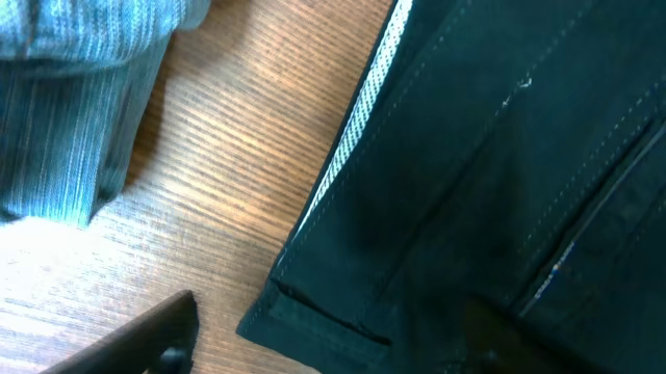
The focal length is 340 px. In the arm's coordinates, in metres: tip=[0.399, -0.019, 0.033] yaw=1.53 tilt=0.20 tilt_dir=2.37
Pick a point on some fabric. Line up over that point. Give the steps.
Fabric: pixel (491, 201)
Going straight down, the gripper lands at: (316, 238)
Error right in the image ≈ 0.074 m
Error up in the image ≈ 0.014 m
Image right, in the arm's axes = (cos(yaw), sin(yaw)) = (cos(1.53), sin(1.53)) = (0.041, 0.999)
Image up, in the arm's axes = (-sin(yaw), cos(yaw)) = (-0.999, 0.041)
Move = error right × image right + error up × image up = 0.074 × (0.041, 0.999) + 0.014 × (-0.999, 0.041) = (-0.011, 0.074) m
Goal = tip + move = (0.399, -0.019) + (-0.011, 0.074) = (0.388, 0.055) m
Distance to move = √((-0.011)² + 0.074²) = 0.075 m
Lined up already (within 0.02 m)? 0.075 ≥ 0.02, so no
